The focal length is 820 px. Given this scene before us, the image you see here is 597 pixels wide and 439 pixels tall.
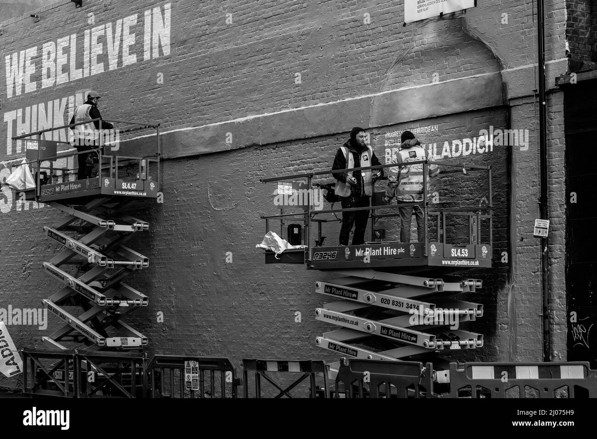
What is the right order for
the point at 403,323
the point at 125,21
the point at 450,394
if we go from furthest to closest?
the point at 125,21, the point at 403,323, the point at 450,394

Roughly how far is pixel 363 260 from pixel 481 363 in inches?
103

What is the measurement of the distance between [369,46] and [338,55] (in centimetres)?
65

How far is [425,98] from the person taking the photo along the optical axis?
1265cm

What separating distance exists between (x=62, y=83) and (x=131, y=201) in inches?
180

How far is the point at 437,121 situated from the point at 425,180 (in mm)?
2374

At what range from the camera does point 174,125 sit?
1641 centimetres

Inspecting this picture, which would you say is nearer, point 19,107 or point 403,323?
point 403,323

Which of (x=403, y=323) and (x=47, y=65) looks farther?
(x=47, y=65)

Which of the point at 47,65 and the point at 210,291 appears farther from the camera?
the point at 47,65

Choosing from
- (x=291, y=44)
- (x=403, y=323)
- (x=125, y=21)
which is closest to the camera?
(x=403, y=323)

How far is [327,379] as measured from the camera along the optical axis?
10.7 m

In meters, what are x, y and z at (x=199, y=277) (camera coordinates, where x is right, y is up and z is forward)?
(-1.89, -1.11, 15.77)

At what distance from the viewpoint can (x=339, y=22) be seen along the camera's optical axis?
547 inches

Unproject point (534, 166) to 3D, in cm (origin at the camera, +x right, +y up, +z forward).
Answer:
(326, 73, 1130)

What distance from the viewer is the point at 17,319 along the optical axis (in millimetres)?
19609

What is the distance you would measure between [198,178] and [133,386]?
467 centimetres

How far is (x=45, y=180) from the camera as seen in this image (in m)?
17.1

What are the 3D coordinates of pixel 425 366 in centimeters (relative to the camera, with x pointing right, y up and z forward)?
(154, -177, 988)

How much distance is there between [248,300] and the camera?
48.8 feet

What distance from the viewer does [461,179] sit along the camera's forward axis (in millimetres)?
12023

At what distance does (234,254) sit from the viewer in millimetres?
15172

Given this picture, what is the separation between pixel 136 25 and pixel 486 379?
37.9ft
